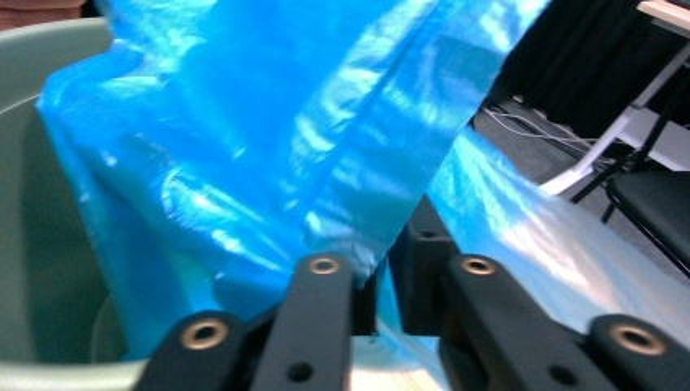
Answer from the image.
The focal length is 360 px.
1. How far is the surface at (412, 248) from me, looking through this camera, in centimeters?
Roughly 7.8cm.
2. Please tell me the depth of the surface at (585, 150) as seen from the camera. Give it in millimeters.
Roughly 1784mm.
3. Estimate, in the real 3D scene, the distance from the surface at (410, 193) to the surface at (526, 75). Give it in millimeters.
Roughly 2204mm.
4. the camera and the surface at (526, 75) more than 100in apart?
Nope.
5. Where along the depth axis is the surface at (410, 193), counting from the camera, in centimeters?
Roughly 8.3cm.
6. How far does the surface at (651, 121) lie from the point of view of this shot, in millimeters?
Roughly 1397mm.
